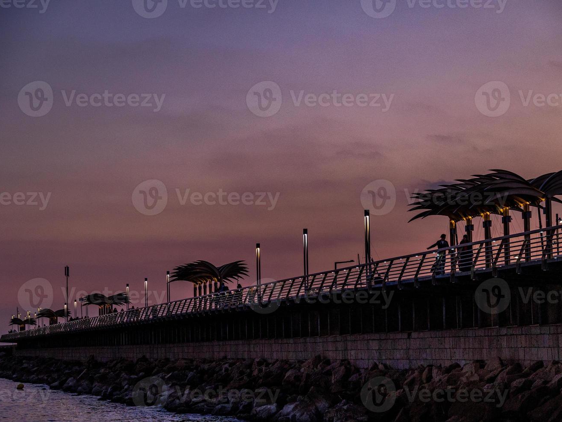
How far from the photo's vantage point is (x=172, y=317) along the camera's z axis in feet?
216

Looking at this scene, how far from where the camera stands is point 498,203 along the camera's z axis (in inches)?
1519

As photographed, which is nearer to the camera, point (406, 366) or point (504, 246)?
point (504, 246)

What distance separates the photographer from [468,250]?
1227 inches

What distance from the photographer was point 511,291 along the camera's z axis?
99.5 feet

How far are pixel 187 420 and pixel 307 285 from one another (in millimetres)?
10197

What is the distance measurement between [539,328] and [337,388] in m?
9.41

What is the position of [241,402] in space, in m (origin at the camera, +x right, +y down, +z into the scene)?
(-1.77, 8.63, 36.91)

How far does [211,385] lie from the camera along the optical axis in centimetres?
4460

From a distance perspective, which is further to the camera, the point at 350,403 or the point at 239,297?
the point at 239,297

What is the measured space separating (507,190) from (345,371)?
11205 millimetres

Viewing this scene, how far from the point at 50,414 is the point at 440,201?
82.6 feet

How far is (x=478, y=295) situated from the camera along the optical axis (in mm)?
31852

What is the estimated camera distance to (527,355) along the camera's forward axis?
94.5 ft

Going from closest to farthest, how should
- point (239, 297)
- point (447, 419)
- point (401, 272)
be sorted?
point (447, 419) < point (401, 272) < point (239, 297)

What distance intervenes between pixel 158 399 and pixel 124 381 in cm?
1120

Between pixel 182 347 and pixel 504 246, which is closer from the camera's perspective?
pixel 504 246

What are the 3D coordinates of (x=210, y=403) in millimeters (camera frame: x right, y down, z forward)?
(-3416, 9248, 39401)

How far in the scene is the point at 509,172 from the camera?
38.8 m

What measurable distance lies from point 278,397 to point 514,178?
49.1ft

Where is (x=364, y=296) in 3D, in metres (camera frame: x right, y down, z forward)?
(3.87, 3.96, 37.85)

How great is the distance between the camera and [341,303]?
1577 inches

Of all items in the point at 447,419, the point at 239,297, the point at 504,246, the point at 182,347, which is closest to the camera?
the point at 447,419
